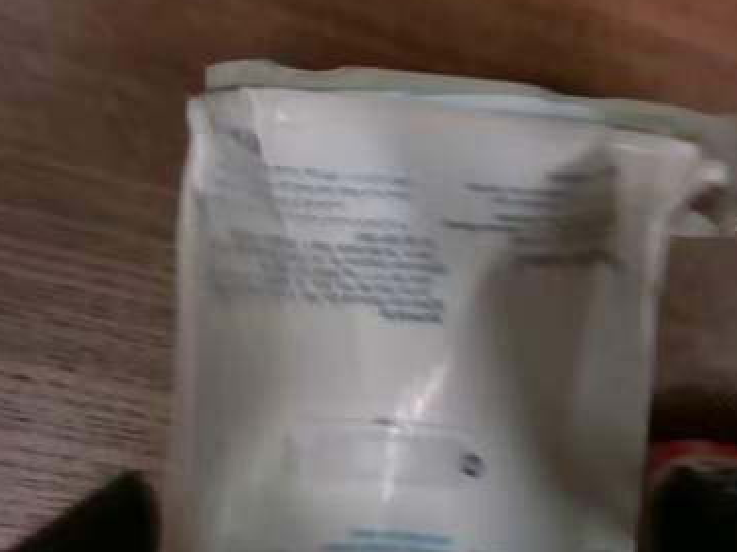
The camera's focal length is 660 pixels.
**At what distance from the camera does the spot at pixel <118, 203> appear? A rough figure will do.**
about 115 mm

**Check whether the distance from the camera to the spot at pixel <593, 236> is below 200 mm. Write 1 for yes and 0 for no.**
1

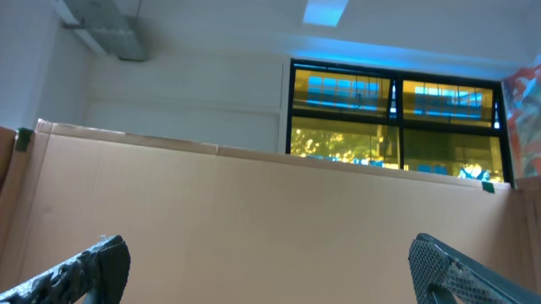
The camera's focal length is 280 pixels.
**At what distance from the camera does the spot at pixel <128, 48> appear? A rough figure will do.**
about 2432 mm

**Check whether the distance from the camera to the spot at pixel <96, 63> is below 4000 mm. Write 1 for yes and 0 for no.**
1

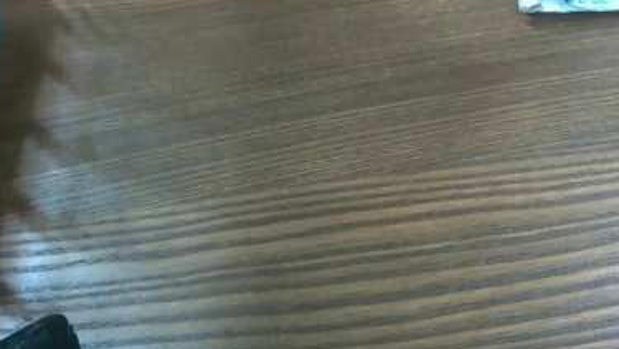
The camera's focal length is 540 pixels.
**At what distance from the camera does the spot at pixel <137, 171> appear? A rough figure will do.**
about 249 mm

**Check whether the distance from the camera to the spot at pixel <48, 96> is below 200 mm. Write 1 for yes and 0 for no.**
0

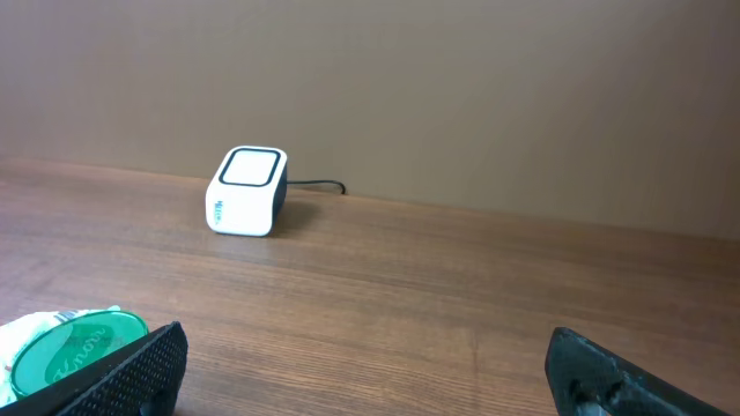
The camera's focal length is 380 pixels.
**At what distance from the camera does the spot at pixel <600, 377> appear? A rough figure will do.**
about 73 mm

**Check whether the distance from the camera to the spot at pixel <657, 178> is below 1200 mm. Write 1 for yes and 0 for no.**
1

